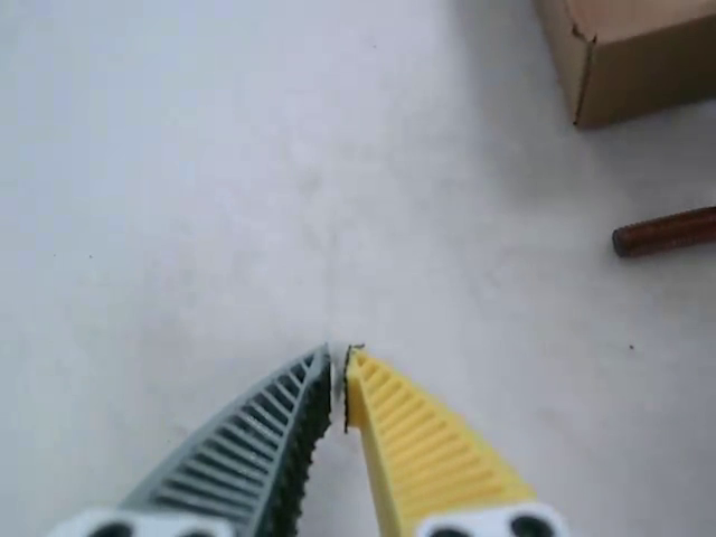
further back: the bolt @ <667, 232> or pixel <94, 484> - pixel <94, 484>
real distance the bolt @ <667, 232> to pixel <143, 201> - 197 millimeters
point-to-point distance pixel <302, 314>–pixel <257, 177> - 64 millimeters
